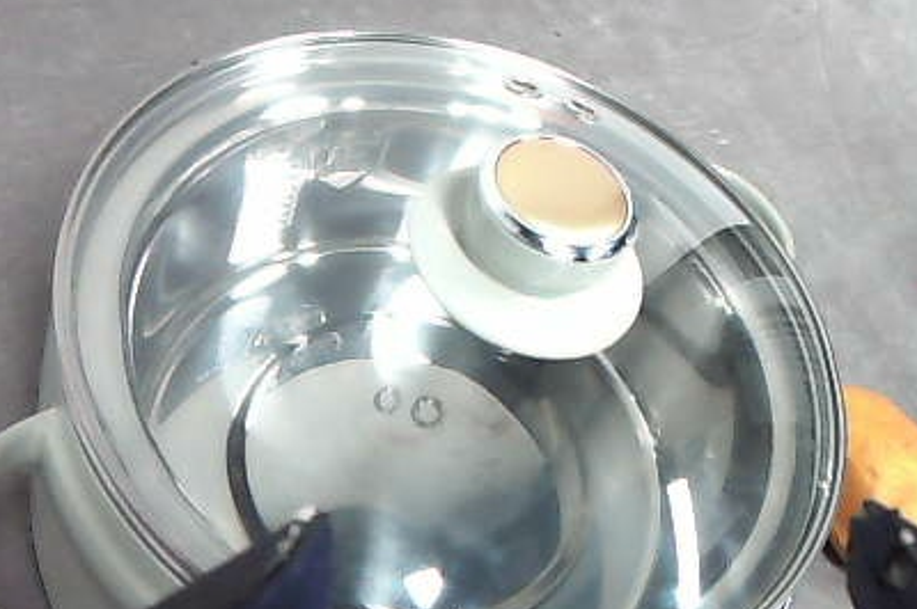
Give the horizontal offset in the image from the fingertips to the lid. 5.9 centimeters left.
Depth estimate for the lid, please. About 43.2 centimeters.
